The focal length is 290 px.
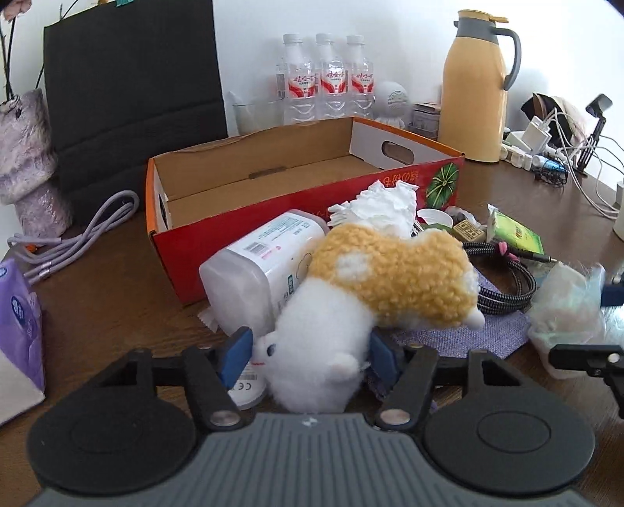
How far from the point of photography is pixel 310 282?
0.151m

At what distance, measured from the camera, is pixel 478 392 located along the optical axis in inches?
2.48

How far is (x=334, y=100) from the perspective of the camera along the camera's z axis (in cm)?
46.2

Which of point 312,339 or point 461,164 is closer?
point 312,339

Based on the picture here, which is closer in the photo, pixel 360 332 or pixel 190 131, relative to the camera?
pixel 360 332

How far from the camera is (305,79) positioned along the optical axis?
420 millimetres

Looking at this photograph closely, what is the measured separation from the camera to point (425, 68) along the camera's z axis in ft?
1.799

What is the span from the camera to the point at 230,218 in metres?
0.190

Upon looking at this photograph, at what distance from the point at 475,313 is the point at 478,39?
525 millimetres

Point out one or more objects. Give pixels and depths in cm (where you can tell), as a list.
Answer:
- purple cloth pouch (460,335): 17.7 cm
- purple tissue pack (15,323)
- crumpled white tissue (382,206): 19.3 cm
- clear plastic jar (265,269)
- red cardboard box (241,230)

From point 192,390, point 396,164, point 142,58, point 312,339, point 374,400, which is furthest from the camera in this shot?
point 396,164

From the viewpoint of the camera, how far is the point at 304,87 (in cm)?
42.7

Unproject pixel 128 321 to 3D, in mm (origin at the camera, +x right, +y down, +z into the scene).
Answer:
(-152, 50, 204)

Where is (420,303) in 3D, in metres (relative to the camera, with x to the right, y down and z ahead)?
(0.055, 0.021, 0.139)

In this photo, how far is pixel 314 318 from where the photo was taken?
0.441ft

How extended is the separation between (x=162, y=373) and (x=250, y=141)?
363 mm

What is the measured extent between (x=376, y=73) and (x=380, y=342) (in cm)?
59.4

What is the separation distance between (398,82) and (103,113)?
1.906 feet
